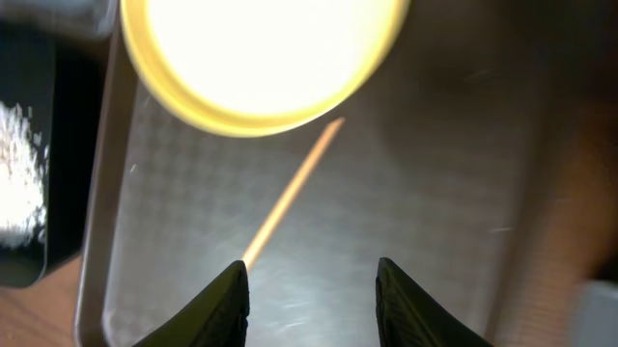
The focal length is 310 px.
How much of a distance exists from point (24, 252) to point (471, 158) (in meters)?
0.356

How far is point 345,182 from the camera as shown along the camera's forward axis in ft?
0.701

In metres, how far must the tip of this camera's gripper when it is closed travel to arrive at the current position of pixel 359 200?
0.124

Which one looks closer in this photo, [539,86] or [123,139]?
[539,86]

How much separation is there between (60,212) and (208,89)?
0.451 ft

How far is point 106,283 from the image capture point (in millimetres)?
249

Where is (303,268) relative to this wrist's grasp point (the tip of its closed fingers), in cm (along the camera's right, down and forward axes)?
(-0.1, 3.3, 12.7)

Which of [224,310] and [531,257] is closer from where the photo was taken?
[224,310]

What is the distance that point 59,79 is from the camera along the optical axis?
0.205 metres

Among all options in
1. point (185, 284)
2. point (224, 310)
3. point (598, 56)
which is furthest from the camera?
point (185, 284)

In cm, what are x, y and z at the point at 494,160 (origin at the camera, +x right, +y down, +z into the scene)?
(11.9, -0.7, 19.7)

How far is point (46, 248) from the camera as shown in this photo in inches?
8.52

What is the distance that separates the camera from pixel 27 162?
25.5 cm

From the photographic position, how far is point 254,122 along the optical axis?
8.45 inches

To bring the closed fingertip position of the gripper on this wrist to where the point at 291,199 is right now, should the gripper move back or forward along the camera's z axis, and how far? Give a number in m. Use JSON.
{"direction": "forward", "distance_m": 0.126}

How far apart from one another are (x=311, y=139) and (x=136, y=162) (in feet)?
0.450

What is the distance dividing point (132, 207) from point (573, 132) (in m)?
0.307

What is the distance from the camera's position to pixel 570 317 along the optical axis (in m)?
0.195

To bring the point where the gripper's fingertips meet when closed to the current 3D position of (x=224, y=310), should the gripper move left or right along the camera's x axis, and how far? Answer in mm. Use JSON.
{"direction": "left", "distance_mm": 18}

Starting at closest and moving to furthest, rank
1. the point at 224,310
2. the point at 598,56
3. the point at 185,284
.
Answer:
the point at 224,310
the point at 598,56
the point at 185,284

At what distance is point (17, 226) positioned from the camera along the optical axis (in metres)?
0.260

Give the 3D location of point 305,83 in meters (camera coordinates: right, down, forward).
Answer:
(0.000, -0.060, 0.210)

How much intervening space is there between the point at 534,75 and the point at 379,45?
0.321 ft

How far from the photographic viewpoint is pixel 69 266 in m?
0.257

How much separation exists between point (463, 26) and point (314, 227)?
162 millimetres

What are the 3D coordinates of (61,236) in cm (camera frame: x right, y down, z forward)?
(-17.7, 4.7, 22.5)
